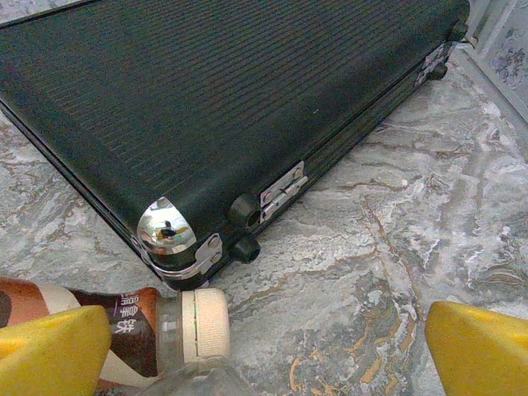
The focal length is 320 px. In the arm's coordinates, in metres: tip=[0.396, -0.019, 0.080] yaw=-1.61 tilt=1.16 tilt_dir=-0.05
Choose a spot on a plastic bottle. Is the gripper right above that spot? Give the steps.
Plastic bottle: pixel (160, 333)
Going straight down, the gripper lands at: (265, 372)
Gap right in the picture ≈ -0.040 m
Gap up in the picture ≈ 0.006 m
Picture right, in the arm's axes = (cos(yaw), sin(yaw)) = (cos(-1.61), sin(-1.61)) = (-0.039, -0.999)
Picture up, in the arm's axes = (-sin(yaw), cos(yaw)) = (0.999, -0.039)
Move = gap right · picture right + gap up · picture up = -0.040 · (-0.039, -0.999) + 0.006 · (0.999, -0.039) = (0.008, 0.040) m
Goal = tip + move = (0.396, -0.019) + (0.008, 0.040) = (0.404, 0.021) m
Distance to move = √(0.008² + 0.040²) = 0.041 m
Lined up (within 0.02 m)? 0.041 ≥ 0.02, so no
